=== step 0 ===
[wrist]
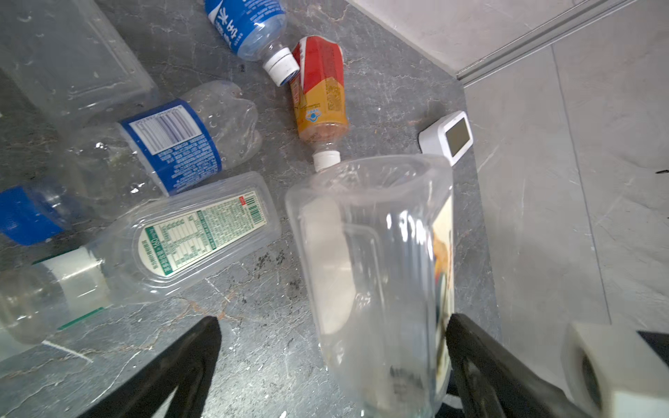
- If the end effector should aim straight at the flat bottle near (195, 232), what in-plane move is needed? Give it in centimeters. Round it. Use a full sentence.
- Move 9 cm left and 0 cm up to align with the flat bottle near (195, 232).
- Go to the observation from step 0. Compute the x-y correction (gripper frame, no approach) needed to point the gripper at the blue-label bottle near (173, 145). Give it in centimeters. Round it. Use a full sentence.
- Move 10 cm left and 5 cm up to align with the blue-label bottle near (173, 145).
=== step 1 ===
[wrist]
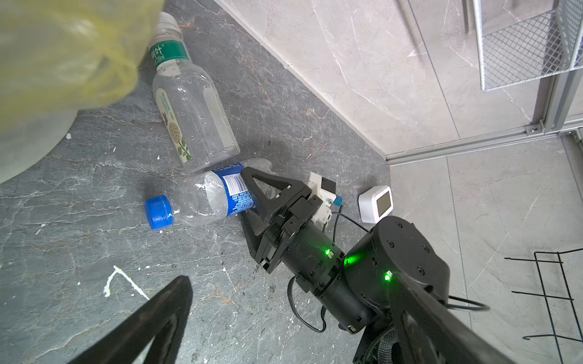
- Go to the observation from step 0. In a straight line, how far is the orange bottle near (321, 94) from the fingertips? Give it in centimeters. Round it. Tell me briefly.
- Roughly 22 cm.
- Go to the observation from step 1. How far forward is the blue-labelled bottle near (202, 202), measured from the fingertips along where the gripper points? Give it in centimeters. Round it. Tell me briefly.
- About 13 cm.
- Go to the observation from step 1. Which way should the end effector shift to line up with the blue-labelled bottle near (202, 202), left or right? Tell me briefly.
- Left, judging by the image.
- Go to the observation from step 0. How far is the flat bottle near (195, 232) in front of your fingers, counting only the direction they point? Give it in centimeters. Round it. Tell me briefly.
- The flat bottle near (195, 232): 7 cm.
